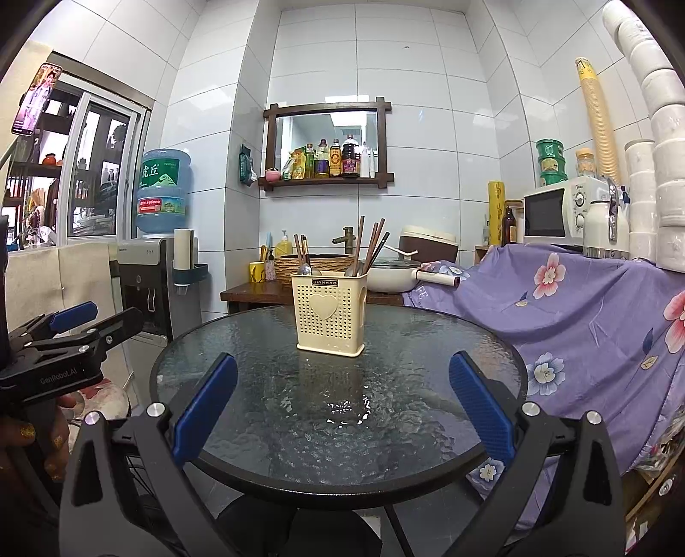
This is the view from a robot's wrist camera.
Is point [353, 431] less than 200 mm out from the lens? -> nope
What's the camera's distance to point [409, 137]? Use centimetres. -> Point [409, 137] is at a depth of 137.1 cm.
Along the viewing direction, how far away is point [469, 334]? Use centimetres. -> The range from the camera to point [469, 334] is 58.9 cm.
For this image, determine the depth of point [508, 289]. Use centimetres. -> The estimated depth of point [508, 289] from the camera is 87.9 cm.
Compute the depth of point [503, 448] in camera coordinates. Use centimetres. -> Seen from the camera, point [503, 448] lies at a depth of 6.2 cm.
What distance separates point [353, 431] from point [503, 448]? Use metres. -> distance from point [353, 431] to point [503, 448] is roughly 0.256 m
